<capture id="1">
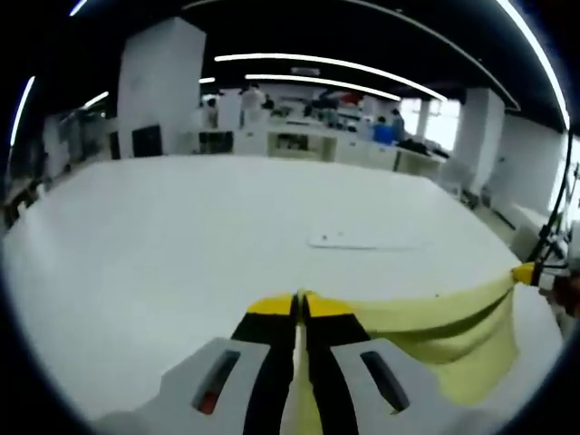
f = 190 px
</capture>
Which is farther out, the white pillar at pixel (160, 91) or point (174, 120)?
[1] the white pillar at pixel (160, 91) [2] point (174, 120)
[2]
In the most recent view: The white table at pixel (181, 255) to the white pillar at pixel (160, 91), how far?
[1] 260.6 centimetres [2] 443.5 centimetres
[1]
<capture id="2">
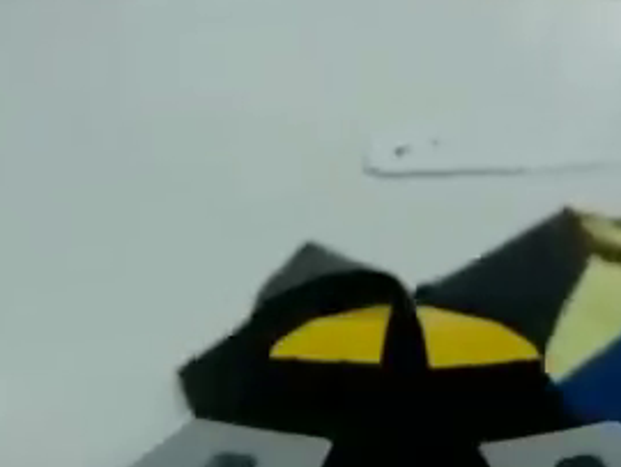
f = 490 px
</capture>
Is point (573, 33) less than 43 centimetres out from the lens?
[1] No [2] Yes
[1]
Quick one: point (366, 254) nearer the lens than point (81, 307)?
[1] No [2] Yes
[1]
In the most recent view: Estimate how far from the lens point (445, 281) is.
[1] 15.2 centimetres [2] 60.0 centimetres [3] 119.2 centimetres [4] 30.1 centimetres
[4]
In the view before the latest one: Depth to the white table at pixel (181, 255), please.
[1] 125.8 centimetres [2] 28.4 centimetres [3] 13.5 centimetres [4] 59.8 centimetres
[2]
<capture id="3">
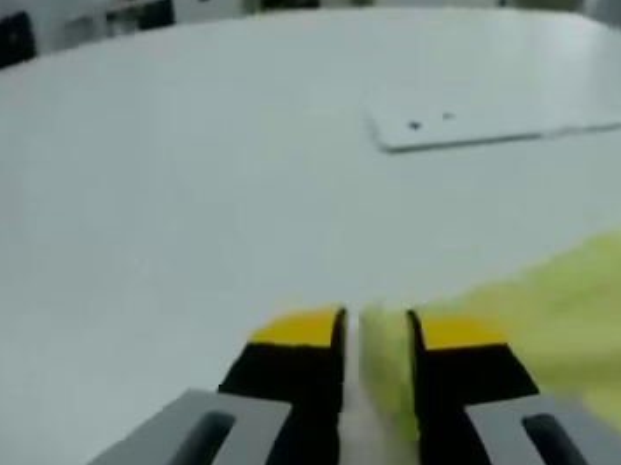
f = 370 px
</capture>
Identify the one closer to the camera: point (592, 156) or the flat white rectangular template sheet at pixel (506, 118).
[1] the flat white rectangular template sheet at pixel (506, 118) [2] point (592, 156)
[2]
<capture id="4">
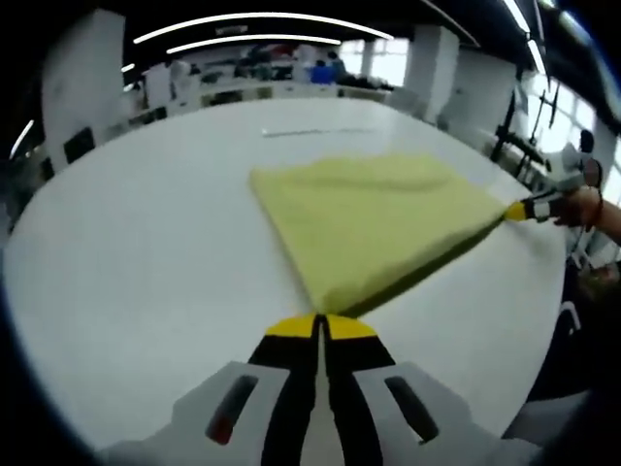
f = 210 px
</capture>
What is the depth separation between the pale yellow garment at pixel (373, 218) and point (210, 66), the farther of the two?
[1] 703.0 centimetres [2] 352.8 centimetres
[2]
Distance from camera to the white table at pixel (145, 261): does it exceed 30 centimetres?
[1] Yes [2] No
[2]
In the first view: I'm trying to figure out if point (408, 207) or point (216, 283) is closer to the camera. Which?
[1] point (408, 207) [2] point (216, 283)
[2]
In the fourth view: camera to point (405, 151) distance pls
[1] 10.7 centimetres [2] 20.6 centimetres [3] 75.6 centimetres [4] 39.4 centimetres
[4]
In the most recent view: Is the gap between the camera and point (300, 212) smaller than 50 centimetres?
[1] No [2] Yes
[2]
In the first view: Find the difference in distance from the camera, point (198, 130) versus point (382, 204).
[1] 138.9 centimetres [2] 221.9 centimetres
[1]
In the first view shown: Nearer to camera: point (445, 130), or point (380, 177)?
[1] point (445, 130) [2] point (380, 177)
[2]
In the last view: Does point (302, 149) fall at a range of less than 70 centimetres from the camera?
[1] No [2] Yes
[2]
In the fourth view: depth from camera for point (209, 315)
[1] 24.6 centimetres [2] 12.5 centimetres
[2]
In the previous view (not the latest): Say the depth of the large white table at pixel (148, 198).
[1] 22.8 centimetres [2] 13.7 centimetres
[1]
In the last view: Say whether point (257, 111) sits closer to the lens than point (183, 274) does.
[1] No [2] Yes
[1]
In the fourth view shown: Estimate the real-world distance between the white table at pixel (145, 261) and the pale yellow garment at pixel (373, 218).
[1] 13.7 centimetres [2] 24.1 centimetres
[2]
